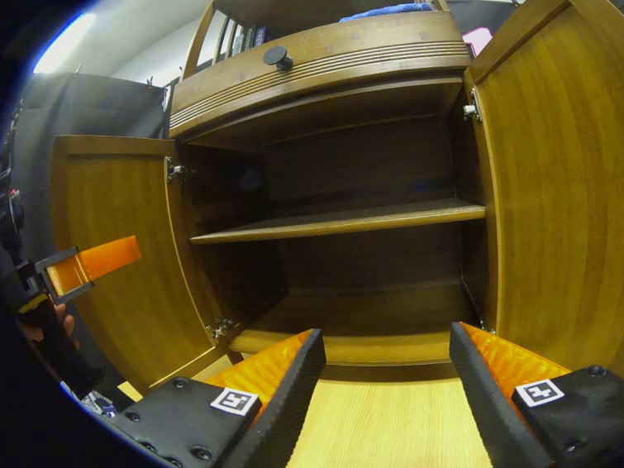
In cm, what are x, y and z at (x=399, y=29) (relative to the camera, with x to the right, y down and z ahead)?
(11.1, -36.9, 28.4)

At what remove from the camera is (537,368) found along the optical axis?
63 mm

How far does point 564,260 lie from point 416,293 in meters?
0.60

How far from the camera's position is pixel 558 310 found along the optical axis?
144 millimetres

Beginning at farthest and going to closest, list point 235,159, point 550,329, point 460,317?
point 235,159, point 460,317, point 550,329

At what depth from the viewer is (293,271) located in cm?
88.7

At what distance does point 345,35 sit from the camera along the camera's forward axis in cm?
32.0

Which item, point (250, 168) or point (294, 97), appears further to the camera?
point (250, 168)

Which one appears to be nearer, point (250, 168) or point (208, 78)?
point (208, 78)

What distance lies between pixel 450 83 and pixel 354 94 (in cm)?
15.0

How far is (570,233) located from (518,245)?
0.11 m

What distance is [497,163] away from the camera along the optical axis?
9.71 inches

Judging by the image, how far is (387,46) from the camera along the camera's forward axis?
0.30 m

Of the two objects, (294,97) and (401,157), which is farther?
(401,157)

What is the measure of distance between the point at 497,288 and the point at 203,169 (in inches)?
25.26

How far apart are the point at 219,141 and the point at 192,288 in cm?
37.2

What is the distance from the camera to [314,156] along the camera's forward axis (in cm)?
76.0

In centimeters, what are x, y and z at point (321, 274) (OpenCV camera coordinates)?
(2.6, 14.7, 85.4)

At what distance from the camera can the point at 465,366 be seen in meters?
0.09

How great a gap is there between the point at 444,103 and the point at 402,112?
4.11 inches

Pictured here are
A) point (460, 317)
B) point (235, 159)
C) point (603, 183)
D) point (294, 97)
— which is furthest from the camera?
point (235, 159)

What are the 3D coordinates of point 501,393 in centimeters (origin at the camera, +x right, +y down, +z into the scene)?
(5.9, 6.6, 5.8)

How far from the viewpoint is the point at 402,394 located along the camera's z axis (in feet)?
1.38
